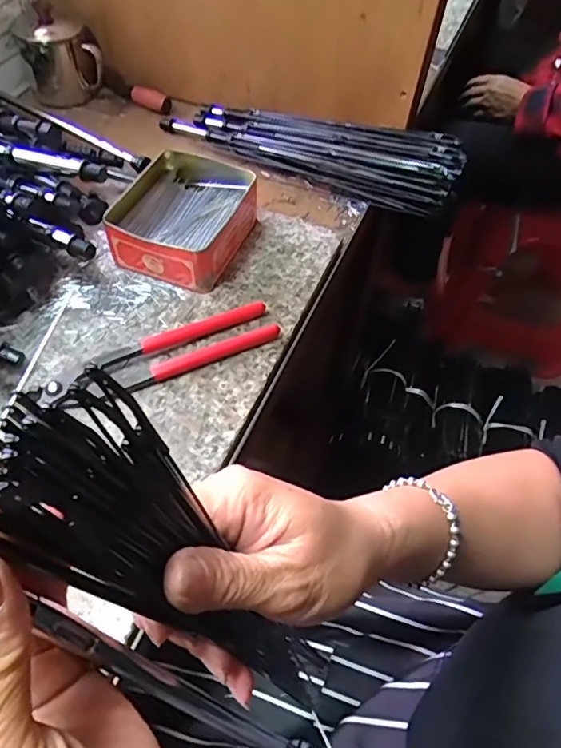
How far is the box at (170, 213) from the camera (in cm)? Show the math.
Opposite edges: (111, 204), (241, 247)
True span ~ 12.2 cm
Apparent span = sqrt((241 - 111)**2 + (247 - 204)**2) = 137 px
Focal length ~ 520 px
Depth = focal length * true span / apparent span = 520 * 12.2 / 137 = 46.3 cm
